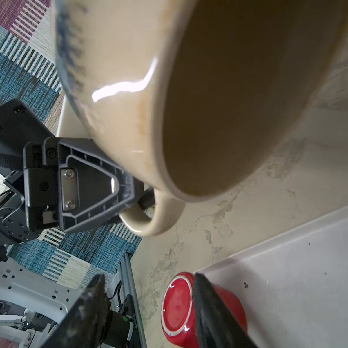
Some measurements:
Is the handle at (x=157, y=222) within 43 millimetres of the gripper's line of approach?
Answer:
Yes.
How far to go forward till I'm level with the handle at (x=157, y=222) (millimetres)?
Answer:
12 millimetres.
